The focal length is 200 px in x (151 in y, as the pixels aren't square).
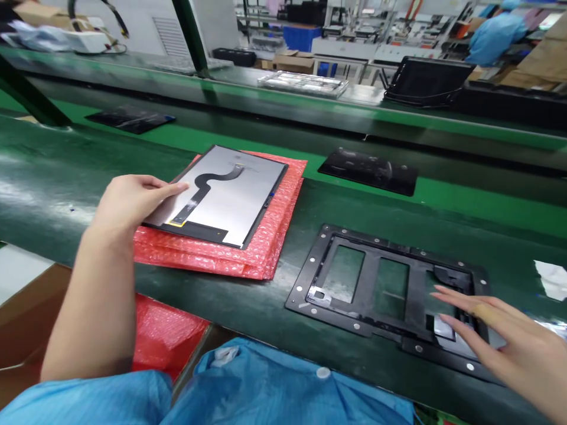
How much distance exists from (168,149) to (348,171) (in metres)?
0.476

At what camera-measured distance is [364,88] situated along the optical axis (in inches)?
79.79

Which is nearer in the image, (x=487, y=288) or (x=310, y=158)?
(x=487, y=288)

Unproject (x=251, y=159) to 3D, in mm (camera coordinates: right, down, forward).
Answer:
(-59, -128, 360)

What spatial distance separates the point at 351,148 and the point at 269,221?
43.5cm

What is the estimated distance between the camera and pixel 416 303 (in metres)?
0.289

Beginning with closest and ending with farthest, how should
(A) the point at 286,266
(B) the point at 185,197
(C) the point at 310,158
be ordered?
(B) the point at 185,197 → (A) the point at 286,266 → (C) the point at 310,158

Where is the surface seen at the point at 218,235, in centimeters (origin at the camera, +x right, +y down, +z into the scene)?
(-8.5, 4.1, 26.5)

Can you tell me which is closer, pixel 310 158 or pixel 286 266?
pixel 286 266

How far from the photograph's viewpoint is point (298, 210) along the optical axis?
402 millimetres

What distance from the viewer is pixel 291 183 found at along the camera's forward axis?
0.350 metres

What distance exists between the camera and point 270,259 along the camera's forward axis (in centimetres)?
31.0

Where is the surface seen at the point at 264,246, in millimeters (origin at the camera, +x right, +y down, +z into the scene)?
(-26, 63, 272)

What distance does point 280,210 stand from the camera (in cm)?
31.2

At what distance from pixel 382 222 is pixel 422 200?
0.140 m

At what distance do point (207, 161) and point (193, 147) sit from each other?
25.2 cm

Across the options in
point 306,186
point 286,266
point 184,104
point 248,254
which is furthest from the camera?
point 184,104

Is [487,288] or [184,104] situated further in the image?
[184,104]

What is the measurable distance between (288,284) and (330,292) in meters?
0.067

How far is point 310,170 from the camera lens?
1.590 feet

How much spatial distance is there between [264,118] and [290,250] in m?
0.615

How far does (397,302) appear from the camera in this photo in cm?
29.1

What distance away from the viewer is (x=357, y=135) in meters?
0.621
